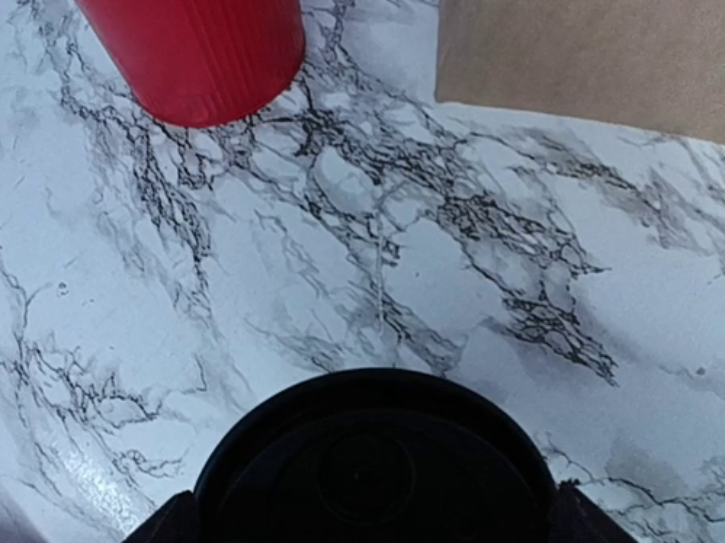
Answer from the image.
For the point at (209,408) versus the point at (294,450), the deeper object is the point at (209,408).
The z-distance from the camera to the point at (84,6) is 16.8 centimetres.
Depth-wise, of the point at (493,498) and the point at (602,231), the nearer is the point at (493,498).
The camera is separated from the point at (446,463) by 9.3 centimetres.
